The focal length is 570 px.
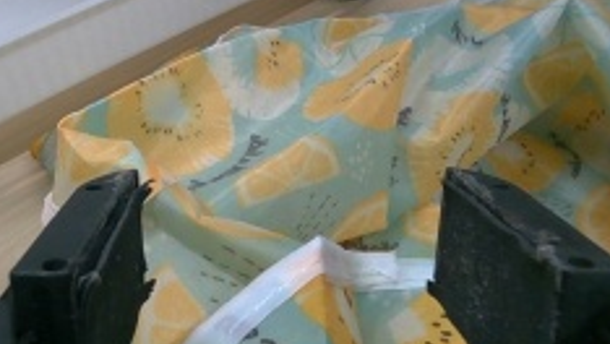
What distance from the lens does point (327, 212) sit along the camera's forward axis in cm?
19.4

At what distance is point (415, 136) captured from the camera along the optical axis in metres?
0.212

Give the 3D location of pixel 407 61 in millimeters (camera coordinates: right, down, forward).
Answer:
(37, -40, 211)

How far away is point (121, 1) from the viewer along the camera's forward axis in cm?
24.3

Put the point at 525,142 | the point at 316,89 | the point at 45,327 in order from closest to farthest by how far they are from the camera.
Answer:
the point at 45,327 → the point at 316,89 → the point at 525,142

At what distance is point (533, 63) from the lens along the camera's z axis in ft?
0.722

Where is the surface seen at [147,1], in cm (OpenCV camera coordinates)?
(-7.3, -7.9, 25.4)

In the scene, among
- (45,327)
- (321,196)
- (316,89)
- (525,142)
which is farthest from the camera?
(525,142)

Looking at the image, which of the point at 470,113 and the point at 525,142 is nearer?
the point at 470,113

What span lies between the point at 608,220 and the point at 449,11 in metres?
0.103

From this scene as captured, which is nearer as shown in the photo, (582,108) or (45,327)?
(45,327)

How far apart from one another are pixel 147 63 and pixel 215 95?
98mm

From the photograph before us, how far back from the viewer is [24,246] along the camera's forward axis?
0.232 metres

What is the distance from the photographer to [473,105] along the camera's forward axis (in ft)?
0.699

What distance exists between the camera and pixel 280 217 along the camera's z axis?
18.8 cm

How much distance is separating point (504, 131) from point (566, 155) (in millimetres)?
45

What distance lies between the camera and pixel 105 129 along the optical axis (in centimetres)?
21.3

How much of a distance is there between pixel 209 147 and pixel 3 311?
0.487 feet

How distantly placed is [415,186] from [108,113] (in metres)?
0.120

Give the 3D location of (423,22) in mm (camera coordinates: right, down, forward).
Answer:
(46, -60, 230)

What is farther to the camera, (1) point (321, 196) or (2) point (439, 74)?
(2) point (439, 74)

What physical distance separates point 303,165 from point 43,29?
4.93 inches

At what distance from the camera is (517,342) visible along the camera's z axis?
8.3cm
